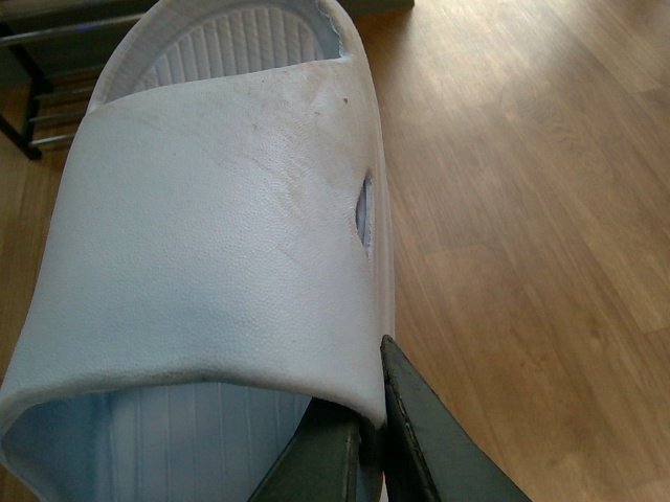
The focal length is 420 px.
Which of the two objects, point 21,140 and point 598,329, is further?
point 21,140

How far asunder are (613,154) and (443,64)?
330 millimetres

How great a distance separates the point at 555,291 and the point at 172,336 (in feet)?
1.868

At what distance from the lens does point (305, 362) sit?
0.066m

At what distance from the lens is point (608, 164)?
636 mm

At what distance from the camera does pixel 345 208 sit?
8.5cm

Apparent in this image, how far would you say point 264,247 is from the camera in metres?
0.072

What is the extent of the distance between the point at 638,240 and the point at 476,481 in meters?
0.652

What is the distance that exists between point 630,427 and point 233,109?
21.91 inches

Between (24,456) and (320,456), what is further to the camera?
(24,456)

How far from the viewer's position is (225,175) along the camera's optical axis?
0.078 meters

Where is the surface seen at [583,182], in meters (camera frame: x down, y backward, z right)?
(-0.110, -0.621, 0.373)

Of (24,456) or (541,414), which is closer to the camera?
(24,456)

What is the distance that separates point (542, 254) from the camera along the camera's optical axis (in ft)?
1.858

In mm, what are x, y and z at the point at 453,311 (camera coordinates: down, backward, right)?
(71, -535, 152)

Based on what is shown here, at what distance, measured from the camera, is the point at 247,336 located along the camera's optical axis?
0.211 ft

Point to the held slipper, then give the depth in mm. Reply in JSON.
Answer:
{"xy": [209, 230], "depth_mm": 73}

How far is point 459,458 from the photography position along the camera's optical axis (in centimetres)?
6.2

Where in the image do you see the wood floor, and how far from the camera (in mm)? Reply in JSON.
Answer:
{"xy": [523, 209], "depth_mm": 603}
